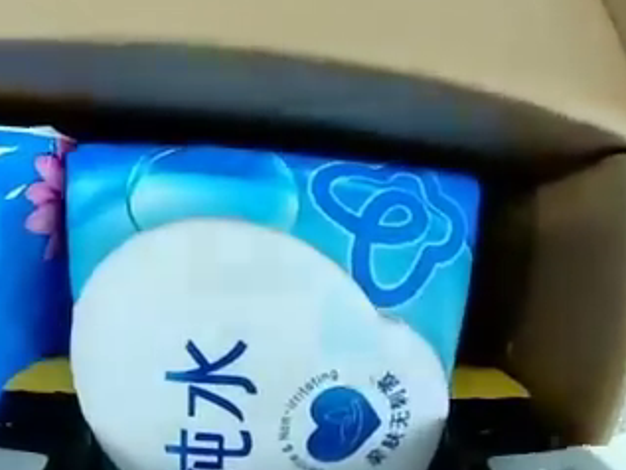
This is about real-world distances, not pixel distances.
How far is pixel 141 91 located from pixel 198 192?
2.2 centimetres

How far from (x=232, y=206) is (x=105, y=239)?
25 mm

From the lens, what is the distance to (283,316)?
2.75 inches

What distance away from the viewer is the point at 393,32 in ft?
0.198

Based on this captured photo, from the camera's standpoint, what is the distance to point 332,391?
2.82 inches

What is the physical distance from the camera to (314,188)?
0.076 m

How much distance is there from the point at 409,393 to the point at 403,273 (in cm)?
2.4

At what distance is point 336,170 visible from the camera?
77 millimetres

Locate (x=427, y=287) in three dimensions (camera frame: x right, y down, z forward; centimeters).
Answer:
(2.3, 1.1, 8.0)

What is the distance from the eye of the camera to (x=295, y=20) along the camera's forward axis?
2.27 inches

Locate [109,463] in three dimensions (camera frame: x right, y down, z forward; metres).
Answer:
(-0.038, 0.048, 0.068)

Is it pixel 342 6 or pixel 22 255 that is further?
pixel 22 255

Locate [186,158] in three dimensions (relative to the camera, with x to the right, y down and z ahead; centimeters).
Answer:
(-2.3, -1.4, 7.3)

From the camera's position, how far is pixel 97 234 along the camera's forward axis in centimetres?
7.0

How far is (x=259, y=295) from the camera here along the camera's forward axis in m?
0.069

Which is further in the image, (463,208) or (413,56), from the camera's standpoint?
(463,208)

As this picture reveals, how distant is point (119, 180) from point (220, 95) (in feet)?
0.080

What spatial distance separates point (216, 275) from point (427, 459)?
5.9cm

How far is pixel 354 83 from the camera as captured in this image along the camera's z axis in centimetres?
6.4

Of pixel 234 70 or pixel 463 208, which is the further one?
pixel 463 208

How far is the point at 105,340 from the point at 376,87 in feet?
0.210
